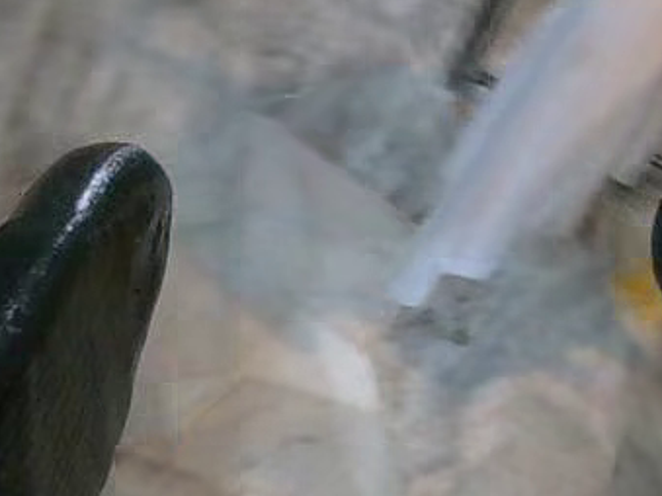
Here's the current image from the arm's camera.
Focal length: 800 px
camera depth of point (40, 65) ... 1030 mm.
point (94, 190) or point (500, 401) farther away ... Point (500, 401).
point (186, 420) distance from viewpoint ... 844 mm.
